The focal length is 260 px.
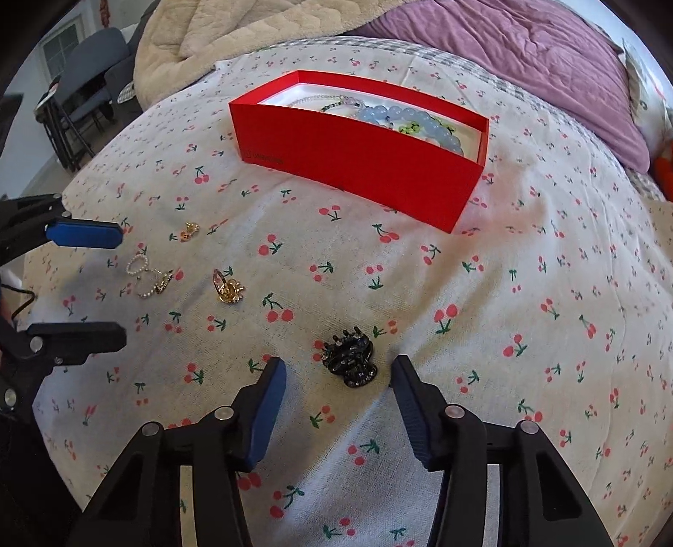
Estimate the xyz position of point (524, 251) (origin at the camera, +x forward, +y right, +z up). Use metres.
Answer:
(0.133, 0.117, 0.016)

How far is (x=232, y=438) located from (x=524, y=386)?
13.5 cm

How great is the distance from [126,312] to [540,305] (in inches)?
10.02

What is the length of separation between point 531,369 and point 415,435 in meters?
0.084

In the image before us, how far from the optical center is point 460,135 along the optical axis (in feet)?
0.520

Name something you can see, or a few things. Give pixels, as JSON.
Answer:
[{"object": "pale blue bead bracelet", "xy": [423, 123]}]

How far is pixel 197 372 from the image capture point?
0.110 m

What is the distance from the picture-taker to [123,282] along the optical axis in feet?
0.453

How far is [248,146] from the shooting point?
0.181m

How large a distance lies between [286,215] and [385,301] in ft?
0.264

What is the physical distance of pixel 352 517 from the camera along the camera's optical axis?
7.2cm

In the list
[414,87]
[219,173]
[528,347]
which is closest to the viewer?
[528,347]

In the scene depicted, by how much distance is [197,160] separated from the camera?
7.67 inches

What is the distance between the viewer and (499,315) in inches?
4.52

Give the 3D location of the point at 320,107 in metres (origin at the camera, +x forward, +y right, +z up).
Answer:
(0.183, -0.013, 0.135)

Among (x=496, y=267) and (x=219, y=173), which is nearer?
(x=496, y=267)

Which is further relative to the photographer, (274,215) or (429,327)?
(274,215)

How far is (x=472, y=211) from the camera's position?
169mm
